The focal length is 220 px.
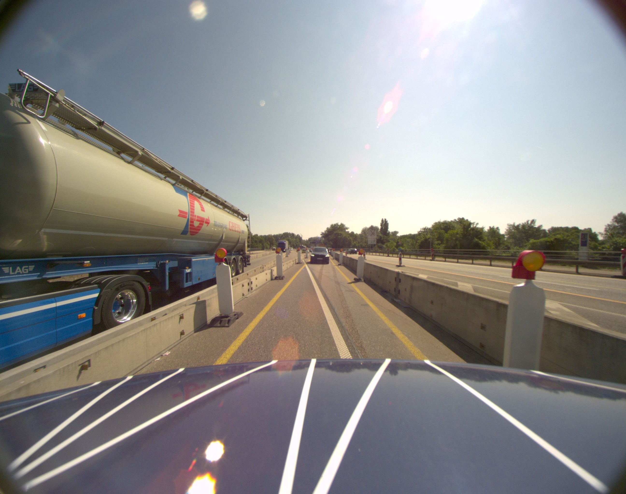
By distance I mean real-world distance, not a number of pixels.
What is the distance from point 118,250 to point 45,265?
1.07 metres

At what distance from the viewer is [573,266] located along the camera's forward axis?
16325 millimetres

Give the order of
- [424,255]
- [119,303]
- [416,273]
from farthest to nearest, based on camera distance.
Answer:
[424,255], [416,273], [119,303]

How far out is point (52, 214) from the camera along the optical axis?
3.01 meters

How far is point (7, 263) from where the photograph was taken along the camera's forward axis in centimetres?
291

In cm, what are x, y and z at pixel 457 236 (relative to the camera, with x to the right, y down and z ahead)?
(1901, -179, 2910)

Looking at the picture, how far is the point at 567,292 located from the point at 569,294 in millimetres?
522

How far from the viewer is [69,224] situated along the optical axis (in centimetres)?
325

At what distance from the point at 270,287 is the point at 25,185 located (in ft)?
23.9

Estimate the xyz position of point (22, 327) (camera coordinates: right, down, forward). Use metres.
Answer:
(-3.50, 0.93, 2.64)

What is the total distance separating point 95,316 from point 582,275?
69.7 ft

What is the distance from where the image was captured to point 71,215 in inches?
127

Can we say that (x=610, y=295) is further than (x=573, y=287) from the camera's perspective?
No

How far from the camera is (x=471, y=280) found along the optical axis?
11673 millimetres

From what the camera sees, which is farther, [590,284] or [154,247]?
[590,284]

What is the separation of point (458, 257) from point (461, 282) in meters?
14.1

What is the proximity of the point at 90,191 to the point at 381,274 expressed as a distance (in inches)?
331

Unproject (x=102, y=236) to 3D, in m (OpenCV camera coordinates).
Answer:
(-3.72, -0.23, 3.85)

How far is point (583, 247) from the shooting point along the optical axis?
1636 cm

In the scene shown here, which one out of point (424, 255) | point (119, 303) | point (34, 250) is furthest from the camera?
point (424, 255)

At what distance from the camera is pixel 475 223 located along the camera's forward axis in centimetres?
2914

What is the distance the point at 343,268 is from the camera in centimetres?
1822

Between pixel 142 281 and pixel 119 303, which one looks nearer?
pixel 119 303
